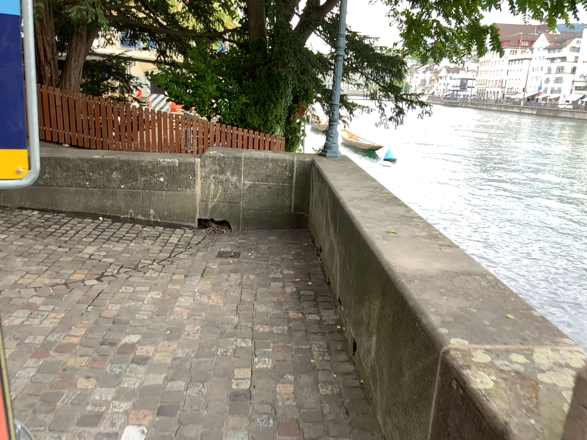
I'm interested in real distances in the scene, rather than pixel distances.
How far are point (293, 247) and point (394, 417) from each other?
9.70 ft

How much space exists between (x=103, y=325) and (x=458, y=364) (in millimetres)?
2179

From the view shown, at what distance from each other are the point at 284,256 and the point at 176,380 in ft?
7.12

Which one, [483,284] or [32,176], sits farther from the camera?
[483,284]

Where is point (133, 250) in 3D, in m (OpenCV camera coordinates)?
(-1.36, 0.26, 4.28)

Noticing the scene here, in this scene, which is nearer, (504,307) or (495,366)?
(495,366)

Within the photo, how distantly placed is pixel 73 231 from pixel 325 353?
298cm

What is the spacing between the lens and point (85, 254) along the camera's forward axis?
4.03 meters

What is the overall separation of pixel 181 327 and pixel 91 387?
0.70 meters

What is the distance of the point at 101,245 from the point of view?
4.31m

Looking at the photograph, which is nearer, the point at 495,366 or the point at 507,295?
the point at 495,366

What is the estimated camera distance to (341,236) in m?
3.19

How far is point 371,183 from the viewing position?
391cm

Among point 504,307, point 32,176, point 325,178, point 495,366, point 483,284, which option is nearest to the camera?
point 495,366

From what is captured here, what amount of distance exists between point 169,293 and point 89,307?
531 millimetres

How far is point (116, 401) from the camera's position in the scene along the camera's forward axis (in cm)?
218

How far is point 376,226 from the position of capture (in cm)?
263

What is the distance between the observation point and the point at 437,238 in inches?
98.9

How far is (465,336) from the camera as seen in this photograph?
1478mm

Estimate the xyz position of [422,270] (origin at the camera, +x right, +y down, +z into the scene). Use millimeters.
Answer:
(548, 206, 2010)

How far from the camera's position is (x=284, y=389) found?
2338 mm

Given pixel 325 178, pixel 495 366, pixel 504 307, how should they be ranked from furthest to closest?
pixel 325 178
pixel 504 307
pixel 495 366

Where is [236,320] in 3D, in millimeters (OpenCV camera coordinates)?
(-326, 625, 3035)
